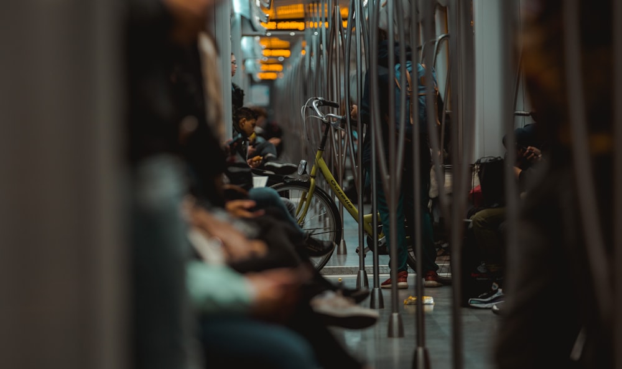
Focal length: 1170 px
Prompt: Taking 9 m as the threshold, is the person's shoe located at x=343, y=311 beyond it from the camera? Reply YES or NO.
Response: NO.

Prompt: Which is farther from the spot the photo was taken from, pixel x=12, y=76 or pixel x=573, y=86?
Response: Pixel x=573, y=86.

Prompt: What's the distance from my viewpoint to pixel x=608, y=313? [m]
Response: 3.81 m.

